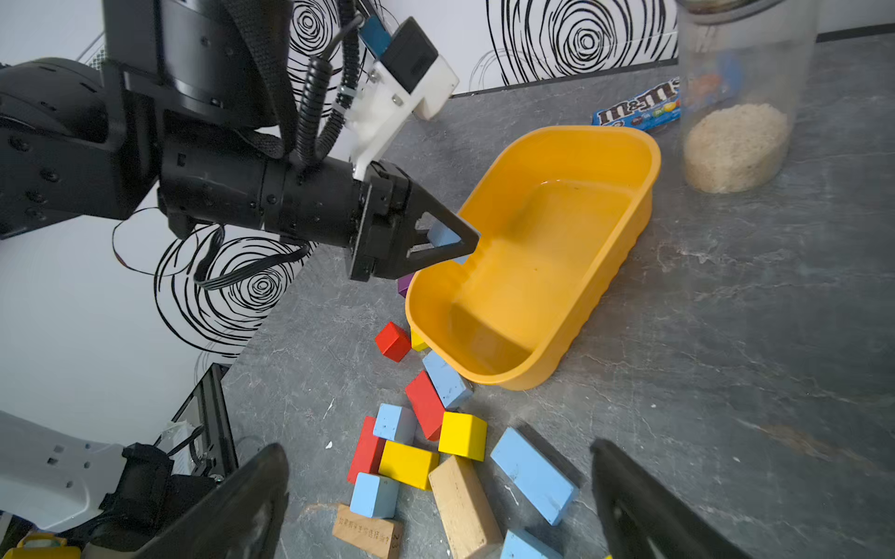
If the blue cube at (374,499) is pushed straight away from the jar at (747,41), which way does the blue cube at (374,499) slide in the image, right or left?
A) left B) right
A
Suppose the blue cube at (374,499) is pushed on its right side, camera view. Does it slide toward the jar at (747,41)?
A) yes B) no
B
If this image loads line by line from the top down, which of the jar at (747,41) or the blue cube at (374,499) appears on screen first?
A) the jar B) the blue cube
A
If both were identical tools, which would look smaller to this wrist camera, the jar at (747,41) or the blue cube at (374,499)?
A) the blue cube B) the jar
A
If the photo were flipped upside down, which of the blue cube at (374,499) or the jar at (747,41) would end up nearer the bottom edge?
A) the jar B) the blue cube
A
